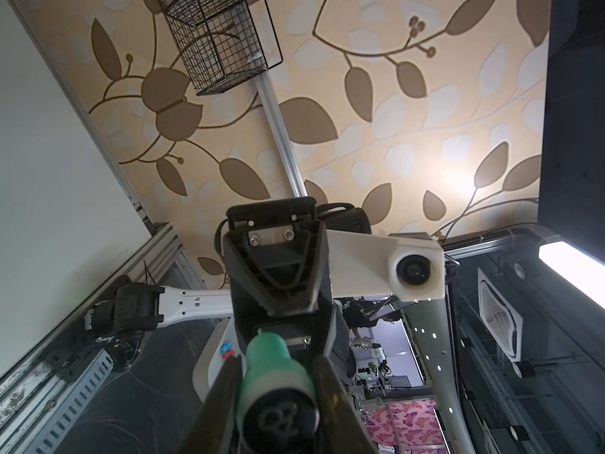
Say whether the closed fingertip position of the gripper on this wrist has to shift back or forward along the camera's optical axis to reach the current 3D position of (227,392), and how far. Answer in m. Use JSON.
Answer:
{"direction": "back", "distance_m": 0.022}

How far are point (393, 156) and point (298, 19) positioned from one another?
1.092 feet

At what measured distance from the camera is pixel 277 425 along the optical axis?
0.075m

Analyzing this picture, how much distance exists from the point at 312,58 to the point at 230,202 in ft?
1.233

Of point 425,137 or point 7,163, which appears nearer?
point 7,163

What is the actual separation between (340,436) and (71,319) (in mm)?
554

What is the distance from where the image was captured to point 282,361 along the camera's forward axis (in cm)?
8.4

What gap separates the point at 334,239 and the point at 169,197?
2.036 ft

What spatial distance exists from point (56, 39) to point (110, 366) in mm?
681

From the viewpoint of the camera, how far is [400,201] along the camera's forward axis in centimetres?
65.3

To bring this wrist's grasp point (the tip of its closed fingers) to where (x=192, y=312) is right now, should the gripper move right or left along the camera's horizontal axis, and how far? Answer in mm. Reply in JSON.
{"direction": "left", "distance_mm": 199}

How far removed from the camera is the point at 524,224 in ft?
2.143

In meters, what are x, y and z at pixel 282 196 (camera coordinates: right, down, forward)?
(-0.056, -0.076, 0.668)

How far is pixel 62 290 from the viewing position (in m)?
0.407

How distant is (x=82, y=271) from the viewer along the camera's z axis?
44.5 centimetres

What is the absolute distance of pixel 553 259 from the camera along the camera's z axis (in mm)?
558

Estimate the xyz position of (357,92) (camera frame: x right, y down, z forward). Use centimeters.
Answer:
(11.2, -26.7, 55.0)

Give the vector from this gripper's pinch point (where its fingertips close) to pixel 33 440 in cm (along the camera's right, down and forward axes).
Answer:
(-37.7, 23.7, 23.0)

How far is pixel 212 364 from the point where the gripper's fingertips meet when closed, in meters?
0.695

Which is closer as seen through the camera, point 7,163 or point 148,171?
point 7,163

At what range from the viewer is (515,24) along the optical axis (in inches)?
19.63

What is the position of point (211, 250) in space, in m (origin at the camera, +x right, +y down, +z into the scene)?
(-0.282, 0.067, 0.757)

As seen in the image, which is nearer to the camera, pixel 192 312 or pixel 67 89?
pixel 192 312

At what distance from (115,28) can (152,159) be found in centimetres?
26.8

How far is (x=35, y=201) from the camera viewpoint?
0.394 meters

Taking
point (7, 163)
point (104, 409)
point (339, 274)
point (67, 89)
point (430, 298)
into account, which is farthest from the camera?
point (67, 89)

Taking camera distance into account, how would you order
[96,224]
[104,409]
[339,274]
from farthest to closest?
[96,224] → [104,409] → [339,274]
